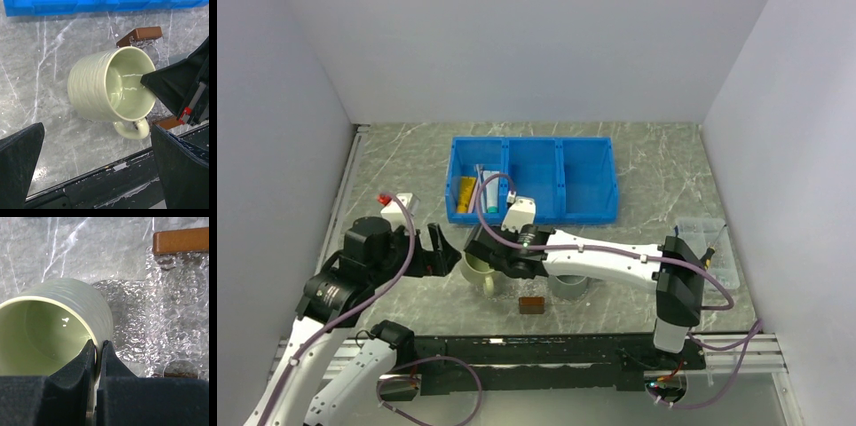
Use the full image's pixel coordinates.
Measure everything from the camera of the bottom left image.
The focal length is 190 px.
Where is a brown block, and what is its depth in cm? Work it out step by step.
Position in the image: (188, 240)
Opposite edges: (187, 228), (189, 252)
Size in pixels = √((189 − 187)² + (252 − 228)²) = 24 px
True size ≈ 2.0 cm
Depth = focal length × true size ÷ size in pixels = 190 × 2.0 ÷ 24 = 15.8 cm
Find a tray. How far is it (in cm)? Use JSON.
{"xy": [180, 295], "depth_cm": 18.6}
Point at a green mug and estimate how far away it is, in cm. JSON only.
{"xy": [45, 326], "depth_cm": 19.2}
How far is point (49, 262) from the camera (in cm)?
28.5
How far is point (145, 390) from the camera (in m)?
0.032
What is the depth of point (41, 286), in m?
0.145
